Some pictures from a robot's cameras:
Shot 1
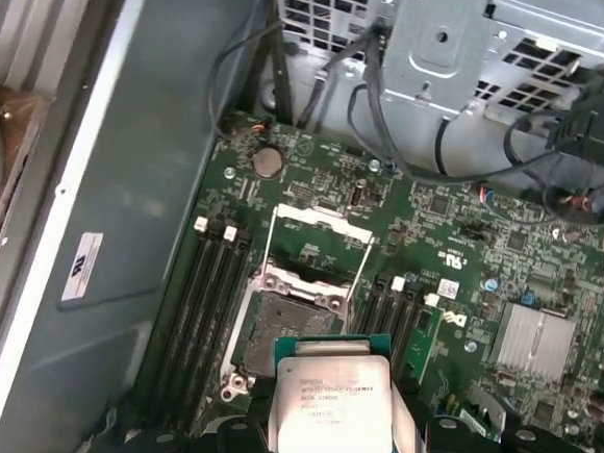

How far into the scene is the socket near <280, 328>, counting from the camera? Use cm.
28.0
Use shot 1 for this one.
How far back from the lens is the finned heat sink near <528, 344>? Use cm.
26.7
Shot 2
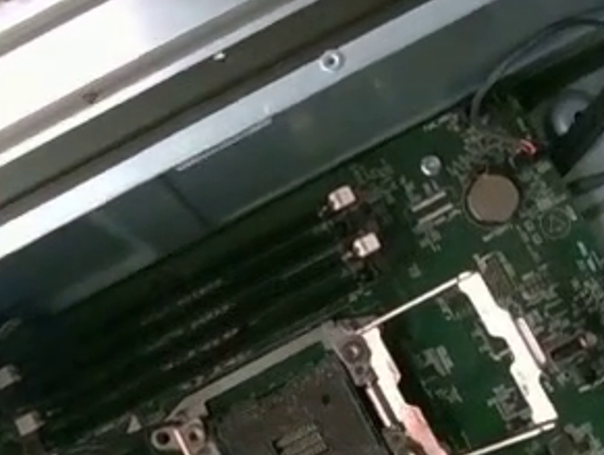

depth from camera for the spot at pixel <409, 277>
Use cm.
33.1
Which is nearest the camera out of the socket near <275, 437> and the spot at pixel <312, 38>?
spot at pixel <312, 38>
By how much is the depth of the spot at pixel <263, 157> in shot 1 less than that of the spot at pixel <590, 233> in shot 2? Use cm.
4.7
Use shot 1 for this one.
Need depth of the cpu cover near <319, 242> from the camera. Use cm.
28.6
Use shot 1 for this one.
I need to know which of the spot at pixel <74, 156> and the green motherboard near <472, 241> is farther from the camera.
green motherboard near <472, 241>
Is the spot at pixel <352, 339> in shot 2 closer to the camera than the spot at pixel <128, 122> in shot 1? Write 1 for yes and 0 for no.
0
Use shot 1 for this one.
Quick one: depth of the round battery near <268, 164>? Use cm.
28.5
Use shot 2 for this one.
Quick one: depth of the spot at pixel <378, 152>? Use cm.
33.7
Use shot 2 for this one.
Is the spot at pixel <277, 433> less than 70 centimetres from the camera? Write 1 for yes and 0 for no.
1
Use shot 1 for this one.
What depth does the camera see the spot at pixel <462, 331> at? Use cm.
27.9
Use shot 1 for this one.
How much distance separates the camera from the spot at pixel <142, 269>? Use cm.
24.3
